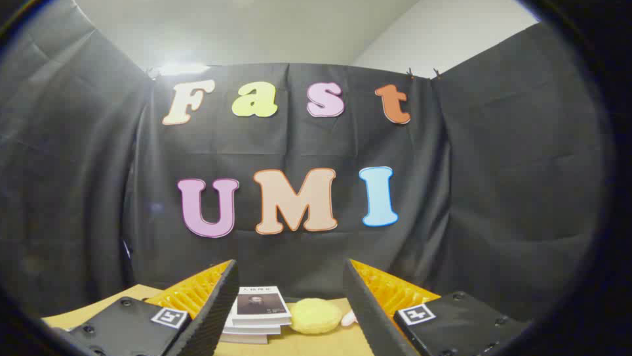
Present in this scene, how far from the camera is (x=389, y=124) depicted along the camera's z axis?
114.1 centimetres

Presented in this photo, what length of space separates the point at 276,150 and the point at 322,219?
0.444 metres

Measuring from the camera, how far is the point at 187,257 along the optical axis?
853mm

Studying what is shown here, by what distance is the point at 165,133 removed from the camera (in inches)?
39.15

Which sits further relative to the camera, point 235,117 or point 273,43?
point 273,43

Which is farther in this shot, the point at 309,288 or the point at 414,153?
the point at 414,153

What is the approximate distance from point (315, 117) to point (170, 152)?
0.834 meters

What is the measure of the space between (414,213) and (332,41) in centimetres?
243.3

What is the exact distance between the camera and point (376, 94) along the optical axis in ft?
3.900

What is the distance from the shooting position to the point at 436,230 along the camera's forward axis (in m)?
0.953

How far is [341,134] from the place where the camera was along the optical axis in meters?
1.099

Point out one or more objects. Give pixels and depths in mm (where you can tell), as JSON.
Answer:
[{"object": "cloth wall", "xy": [67, 197]}, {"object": "yellow plush", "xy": [315, 315], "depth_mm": 510}]

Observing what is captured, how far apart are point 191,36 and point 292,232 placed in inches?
102.47

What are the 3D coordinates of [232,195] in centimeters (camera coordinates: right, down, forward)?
(-39.6, 9.5, 96.6)

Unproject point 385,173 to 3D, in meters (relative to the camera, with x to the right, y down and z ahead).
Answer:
(0.350, -0.025, 1.047)

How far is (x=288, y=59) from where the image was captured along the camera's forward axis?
2396 millimetres

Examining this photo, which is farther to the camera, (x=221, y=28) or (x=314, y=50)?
(x=314, y=50)

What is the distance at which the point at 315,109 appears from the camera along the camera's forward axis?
44.15 inches
